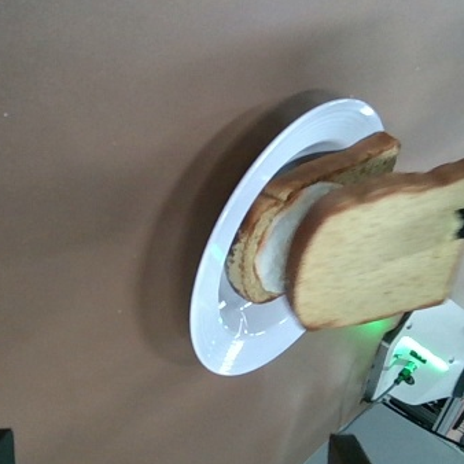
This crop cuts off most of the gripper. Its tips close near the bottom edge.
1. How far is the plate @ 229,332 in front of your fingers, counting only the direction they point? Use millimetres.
223 mm
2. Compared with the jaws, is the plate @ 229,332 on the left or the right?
right
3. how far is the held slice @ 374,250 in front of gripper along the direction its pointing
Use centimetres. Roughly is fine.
19 cm
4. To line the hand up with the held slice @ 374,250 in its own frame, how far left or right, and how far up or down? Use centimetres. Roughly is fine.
right by 12 cm, up by 5 cm
